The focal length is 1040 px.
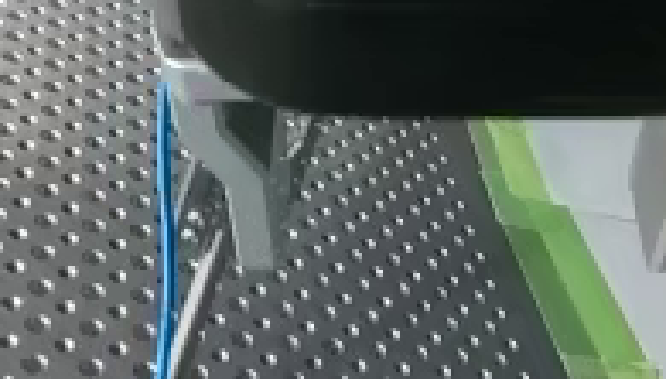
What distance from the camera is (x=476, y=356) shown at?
465mm

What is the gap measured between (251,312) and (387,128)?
185mm

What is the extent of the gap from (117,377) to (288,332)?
7.7 centimetres

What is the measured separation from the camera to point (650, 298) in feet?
1.77

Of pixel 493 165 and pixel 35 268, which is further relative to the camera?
pixel 493 165

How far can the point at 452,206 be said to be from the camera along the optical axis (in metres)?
0.55

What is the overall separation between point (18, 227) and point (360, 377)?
0.16 m

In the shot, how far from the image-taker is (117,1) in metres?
0.61

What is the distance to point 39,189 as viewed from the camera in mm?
466

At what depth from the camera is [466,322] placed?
1.577 feet

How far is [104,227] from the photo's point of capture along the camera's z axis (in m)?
0.46

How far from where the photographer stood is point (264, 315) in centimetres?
44.5

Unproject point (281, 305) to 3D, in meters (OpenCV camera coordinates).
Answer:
(-0.022, 0.051, 0.454)

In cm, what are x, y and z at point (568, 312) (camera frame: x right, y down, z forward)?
(11.7, 6.1, 51.0)

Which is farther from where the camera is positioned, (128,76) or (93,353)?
(128,76)

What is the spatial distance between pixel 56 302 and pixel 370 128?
22.8 centimetres

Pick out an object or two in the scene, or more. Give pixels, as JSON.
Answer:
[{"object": "blue cable", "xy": [165, 319]}]

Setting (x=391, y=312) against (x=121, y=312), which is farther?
(x=391, y=312)
